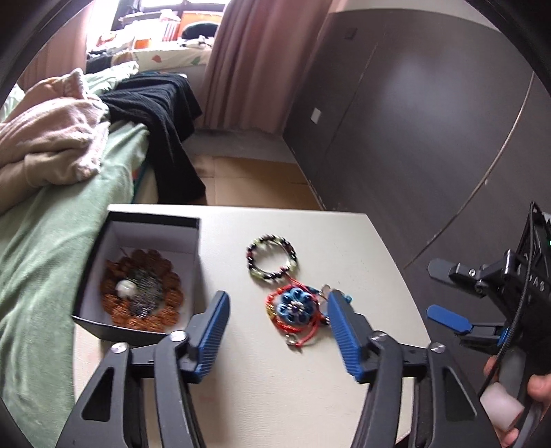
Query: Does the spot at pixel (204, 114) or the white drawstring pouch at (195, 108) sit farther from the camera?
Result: no white drawstring pouch in this image
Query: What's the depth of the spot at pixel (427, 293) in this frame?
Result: 53.1 cm
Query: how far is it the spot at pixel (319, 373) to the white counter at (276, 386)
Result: 4.7 cm
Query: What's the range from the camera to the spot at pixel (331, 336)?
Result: 20.8 cm
